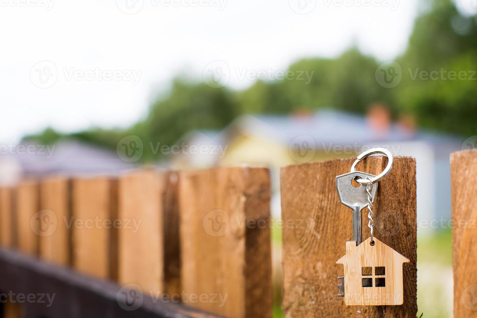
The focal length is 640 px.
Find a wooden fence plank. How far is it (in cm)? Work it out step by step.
Position in the image: (141, 230)
Edge pixels: (140, 171), (144, 292)
Span in the image = sqrt((144 - 140)**2 + (292 - 171)**2) = 121 px
Physical span ~ 11.7 cm
Distance from the camera = focal length * physical span / span in the image = 640 * 11.7 / 121 = 61.9 cm
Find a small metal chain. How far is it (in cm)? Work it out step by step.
Position in the image: (370, 207)
Edge pixels: (369, 177), (372, 243)
Span in the image = sqrt((372 - 369)**2 + (243 - 177)**2) = 66 px
Physical span ~ 3.9 cm
Distance from the camera = focal length * physical span / span in the image = 640 * 3.9 / 66 = 37.8 cm
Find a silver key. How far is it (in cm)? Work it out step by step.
Position in the image: (354, 198)
Edge pixels: (351, 172), (360, 243)
Span in the image = sqrt((360 - 351)**2 + (243 - 172)**2) = 72 px
Physical span ~ 4.3 cm
Distance from the camera = focal length * physical span / span in the image = 640 * 4.3 / 72 = 38.2 cm
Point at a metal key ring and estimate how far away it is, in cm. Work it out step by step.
Position in the image: (380, 174)
Edge pixels: (355, 179), (390, 153)
Span in the image = sqrt((390 - 355)**2 + (179 - 153)**2) = 44 px
Physical span ~ 2.6 cm
Distance from the camera = focal length * physical span / span in the image = 640 * 2.6 / 44 = 37.8 cm
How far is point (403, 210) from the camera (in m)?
0.40
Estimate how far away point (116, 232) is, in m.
0.69
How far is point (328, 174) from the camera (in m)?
0.43
